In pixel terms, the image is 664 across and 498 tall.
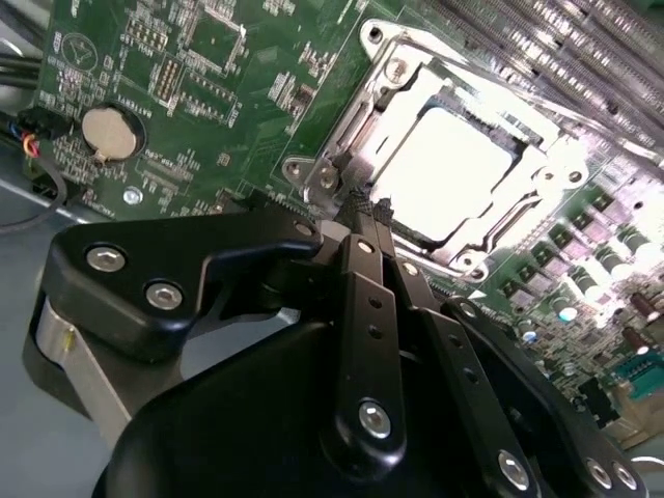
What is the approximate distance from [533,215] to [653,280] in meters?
0.071

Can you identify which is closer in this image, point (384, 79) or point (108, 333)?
point (108, 333)

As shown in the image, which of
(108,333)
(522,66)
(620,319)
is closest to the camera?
(108,333)

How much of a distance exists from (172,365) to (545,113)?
14.4cm

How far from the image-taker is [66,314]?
2.75 inches

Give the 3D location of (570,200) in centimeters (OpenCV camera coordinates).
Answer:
(9.6, -1.9, 16.4)

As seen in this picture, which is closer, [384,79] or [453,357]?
[453,357]

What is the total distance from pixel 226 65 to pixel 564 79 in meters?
0.116

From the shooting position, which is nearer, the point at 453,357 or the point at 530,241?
the point at 453,357

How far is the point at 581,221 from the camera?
16.6 centimetres

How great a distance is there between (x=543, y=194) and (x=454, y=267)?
4.5cm

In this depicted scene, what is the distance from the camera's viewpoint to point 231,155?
0.527 ft

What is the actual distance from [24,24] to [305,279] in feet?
0.485

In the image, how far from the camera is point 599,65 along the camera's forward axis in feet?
0.445

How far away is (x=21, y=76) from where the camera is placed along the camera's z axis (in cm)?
15.7

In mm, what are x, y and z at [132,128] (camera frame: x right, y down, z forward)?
(-73, -44, 151)

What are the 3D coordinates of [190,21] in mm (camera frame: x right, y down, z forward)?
(-47, -75, 136)

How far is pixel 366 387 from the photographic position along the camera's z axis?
68 mm

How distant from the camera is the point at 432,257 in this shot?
0.176 meters

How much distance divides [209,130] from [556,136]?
5.07 inches

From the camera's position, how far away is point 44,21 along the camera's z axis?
15.3 cm

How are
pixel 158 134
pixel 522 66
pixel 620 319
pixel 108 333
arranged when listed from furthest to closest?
pixel 620 319 → pixel 158 134 → pixel 522 66 → pixel 108 333

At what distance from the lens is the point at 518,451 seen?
0.227 ft
